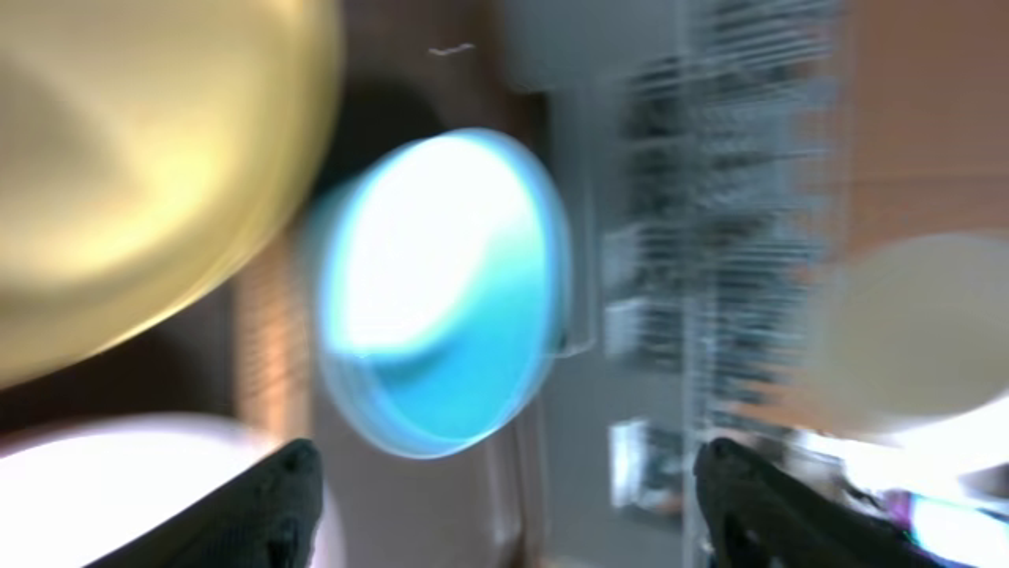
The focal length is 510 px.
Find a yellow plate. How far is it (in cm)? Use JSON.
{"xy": [169, 93], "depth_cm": 15.1}
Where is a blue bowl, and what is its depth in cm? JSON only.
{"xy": [439, 253], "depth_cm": 24.0}
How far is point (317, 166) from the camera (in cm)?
19.1
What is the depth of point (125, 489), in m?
0.150
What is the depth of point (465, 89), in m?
0.248
